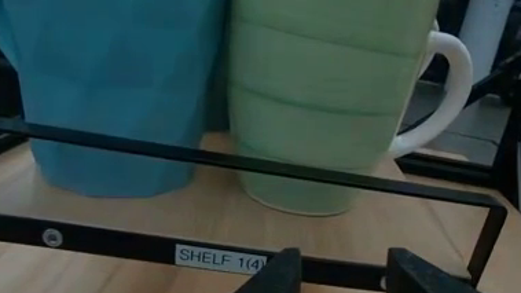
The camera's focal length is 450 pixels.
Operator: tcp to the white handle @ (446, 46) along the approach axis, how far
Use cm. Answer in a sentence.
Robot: The forward distance from the fingertips along the tool axis to the white handle @ (446, 46) is 13 centimetres.
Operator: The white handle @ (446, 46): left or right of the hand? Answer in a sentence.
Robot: Relative to my fingers, the white handle @ (446, 46) is on my right.
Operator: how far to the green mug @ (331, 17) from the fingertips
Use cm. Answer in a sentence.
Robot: From the fingertips, the distance to the green mug @ (331, 17) comes to 10 centimetres.
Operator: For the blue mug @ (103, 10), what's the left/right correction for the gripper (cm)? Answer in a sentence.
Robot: The lateral shift required before the jaws line up with the blue mug @ (103, 10) is 8 centimetres left.
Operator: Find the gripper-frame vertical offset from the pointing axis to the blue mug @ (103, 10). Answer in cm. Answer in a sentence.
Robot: The up/down offset of the blue mug @ (103, 10) from the tool axis, in the gripper's frame, is 6 centimetres up.
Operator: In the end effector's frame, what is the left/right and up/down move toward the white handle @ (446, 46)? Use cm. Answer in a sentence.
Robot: The alignment correction needed for the white handle @ (446, 46) in the tool frame is 5 centimetres right and 5 centimetres up.
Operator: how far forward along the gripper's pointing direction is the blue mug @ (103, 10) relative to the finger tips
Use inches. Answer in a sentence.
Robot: The remaining forward travel before the fingers are even with the blue mug @ (103, 10) is 3 inches.
